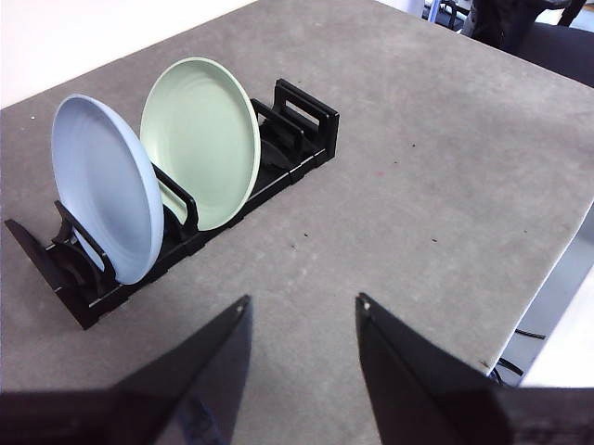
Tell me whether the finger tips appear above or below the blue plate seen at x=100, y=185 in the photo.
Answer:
In the photo, the finger tips are below the blue plate seen at x=100, y=185.
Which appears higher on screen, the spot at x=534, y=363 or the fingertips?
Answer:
In the photo, the fingertips appear higher than the spot at x=534, y=363.
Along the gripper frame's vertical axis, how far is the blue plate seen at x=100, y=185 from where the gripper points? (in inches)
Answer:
The gripper should go 2.2 in down.
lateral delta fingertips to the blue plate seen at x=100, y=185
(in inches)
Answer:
9.1 in left or so.
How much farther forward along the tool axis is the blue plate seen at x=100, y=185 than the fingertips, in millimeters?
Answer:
349 mm from the fingertips.
